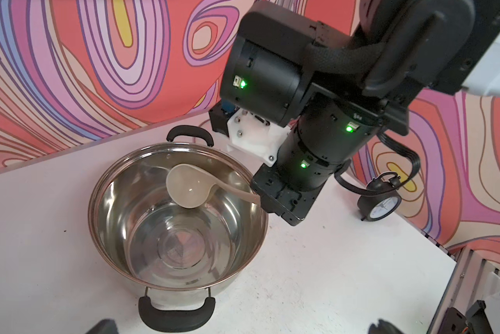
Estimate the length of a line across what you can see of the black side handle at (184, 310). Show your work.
Real size: about 8.2 cm
Edges: (139, 312), (214, 309)
Size in pixels = sqrt((214 - 139)^2 + (312 - 309)^2) = 75 px
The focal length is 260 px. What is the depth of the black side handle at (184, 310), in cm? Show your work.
Distance from the camera = focal length * real size / size in pixels = 260 * 8.2 / 75 = 28.4 cm
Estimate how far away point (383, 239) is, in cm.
59.6
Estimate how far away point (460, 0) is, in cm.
12.6
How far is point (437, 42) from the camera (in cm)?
13.6
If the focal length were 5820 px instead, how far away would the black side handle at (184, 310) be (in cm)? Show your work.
Distance from the camera = focal length * real size / size in pixels = 5820 * 8.2 / 75 = 636.3 cm
